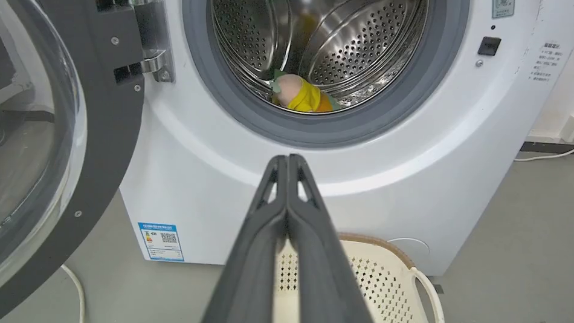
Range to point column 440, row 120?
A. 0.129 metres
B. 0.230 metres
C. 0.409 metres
C
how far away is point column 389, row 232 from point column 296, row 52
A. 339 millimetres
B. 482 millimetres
B
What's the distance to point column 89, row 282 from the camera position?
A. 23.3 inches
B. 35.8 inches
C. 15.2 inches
A
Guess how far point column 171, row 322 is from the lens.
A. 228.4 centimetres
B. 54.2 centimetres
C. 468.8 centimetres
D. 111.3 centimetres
B
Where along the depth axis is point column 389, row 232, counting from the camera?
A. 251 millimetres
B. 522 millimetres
B
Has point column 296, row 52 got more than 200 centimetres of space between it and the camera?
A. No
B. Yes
A
